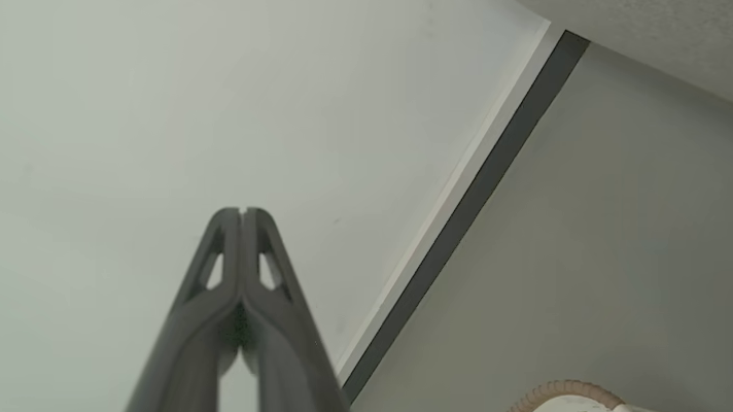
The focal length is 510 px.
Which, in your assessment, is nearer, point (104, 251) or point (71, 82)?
point (71, 82)

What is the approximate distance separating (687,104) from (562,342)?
27.8 cm

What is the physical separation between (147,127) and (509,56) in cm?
44.9

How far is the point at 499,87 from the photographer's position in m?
0.68

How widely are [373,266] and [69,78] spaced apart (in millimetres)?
500

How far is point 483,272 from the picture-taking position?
29.69 inches

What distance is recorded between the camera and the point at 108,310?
2.261 ft

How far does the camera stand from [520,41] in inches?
25.85

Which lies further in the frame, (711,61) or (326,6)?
(326,6)

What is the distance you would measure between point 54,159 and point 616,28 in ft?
1.84

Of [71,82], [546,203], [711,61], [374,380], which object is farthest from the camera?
[374,380]

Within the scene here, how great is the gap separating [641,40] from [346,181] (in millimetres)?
427

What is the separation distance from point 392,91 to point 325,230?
21.6 centimetres

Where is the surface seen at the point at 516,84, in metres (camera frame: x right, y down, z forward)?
(0.182, -0.152, 0.680)

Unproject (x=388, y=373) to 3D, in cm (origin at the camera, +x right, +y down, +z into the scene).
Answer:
(3.4, 28.4, 89.2)

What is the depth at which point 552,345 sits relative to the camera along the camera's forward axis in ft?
2.10

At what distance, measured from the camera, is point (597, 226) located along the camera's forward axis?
0.62 metres

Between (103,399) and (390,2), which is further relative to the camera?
(103,399)

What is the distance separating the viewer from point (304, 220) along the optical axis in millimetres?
705

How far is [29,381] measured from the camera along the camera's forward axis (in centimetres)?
72.0

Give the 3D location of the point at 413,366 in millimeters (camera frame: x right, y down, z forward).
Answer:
(70, 253, 839)

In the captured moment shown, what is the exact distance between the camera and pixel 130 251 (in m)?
0.65

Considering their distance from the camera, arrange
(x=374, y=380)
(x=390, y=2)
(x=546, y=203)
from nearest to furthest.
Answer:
(x=390, y=2), (x=546, y=203), (x=374, y=380)
